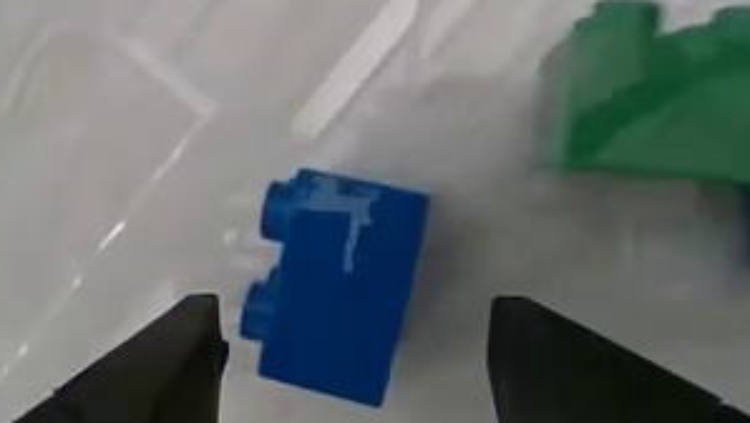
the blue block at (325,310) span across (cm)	2.0
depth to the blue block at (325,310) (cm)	12.1
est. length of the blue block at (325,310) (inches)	1.3
